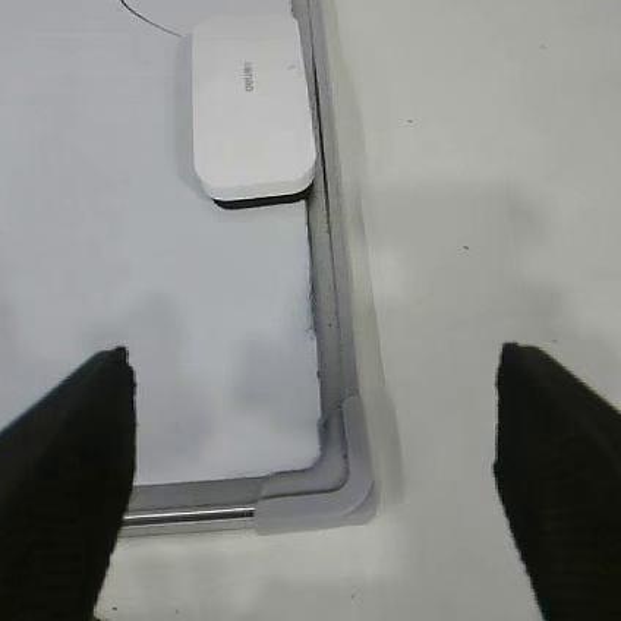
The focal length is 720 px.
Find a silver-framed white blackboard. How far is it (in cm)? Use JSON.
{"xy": [333, 358], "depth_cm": 32.5}
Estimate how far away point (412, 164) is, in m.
0.402
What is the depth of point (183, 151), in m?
0.402
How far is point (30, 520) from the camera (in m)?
0.078
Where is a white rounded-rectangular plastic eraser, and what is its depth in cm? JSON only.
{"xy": [252, 106], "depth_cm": 39.5}
